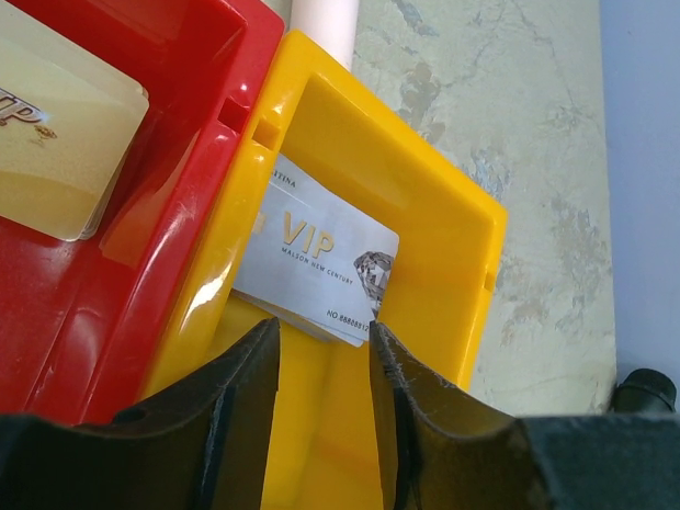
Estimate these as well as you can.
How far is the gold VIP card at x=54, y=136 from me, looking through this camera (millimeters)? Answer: Close to 126 mm.
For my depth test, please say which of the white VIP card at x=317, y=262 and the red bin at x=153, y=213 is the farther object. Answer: The farther one is the white VIP card.
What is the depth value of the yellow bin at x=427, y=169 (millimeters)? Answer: It's roughly 158 mm from the lens.
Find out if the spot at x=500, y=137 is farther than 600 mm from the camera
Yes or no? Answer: No
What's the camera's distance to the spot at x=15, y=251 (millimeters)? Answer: Around 144 mm.
